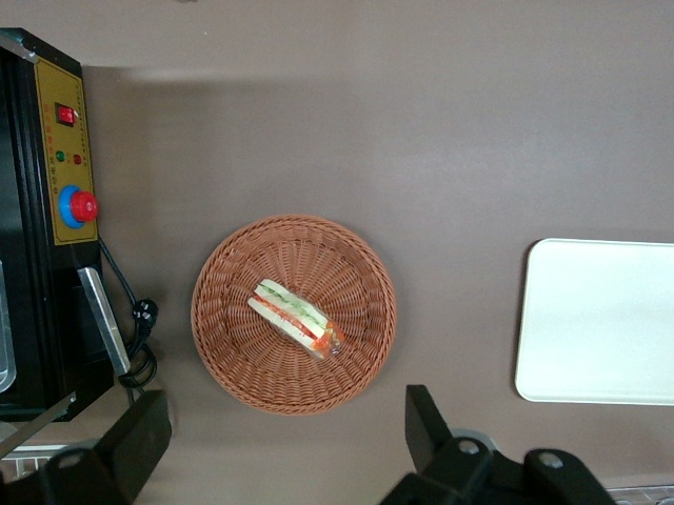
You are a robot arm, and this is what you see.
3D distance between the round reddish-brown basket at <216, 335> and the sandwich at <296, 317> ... 147 millimetres
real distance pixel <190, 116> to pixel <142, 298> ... 286 millimetres
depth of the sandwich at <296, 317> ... 540 millimetres
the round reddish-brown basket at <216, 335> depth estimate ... 606 millimetres
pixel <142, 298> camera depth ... 629 millimetres
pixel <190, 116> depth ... 602 millimetres
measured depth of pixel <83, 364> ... 566 millimetres
